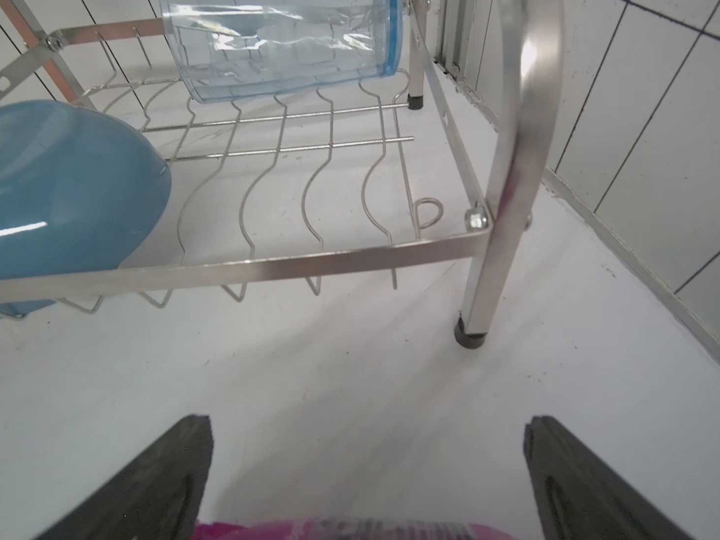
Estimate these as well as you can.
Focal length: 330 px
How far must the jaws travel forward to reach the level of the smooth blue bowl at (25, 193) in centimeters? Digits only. 6.7
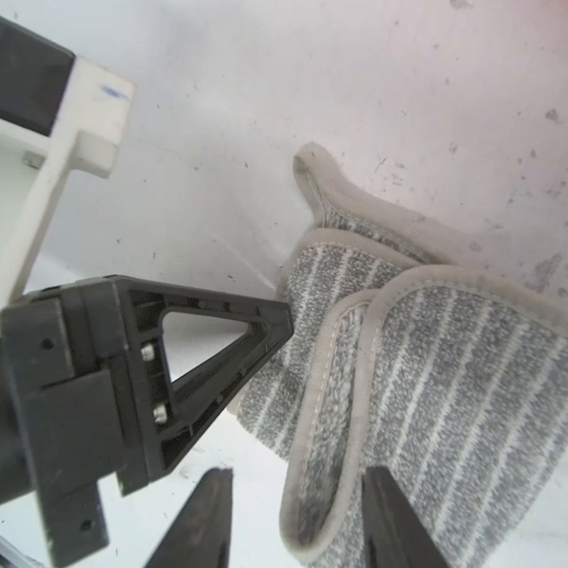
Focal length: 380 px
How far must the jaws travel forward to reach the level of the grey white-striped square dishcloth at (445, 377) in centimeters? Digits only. 5.9
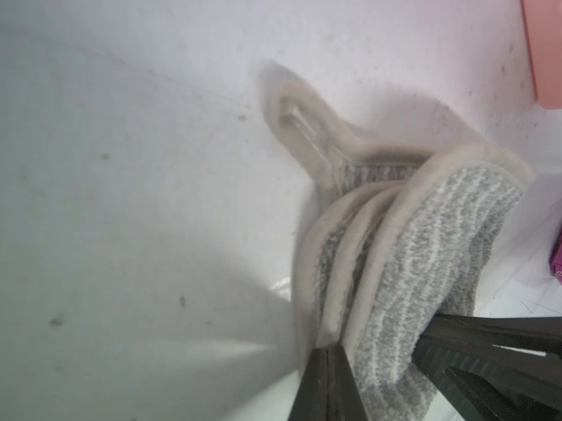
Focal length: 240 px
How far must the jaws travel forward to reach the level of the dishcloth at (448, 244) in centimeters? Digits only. 2.5
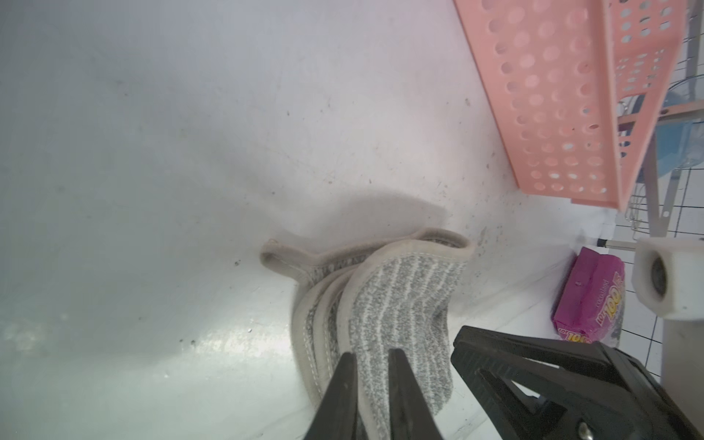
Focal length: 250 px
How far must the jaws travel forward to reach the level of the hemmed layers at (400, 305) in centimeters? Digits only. 5.2
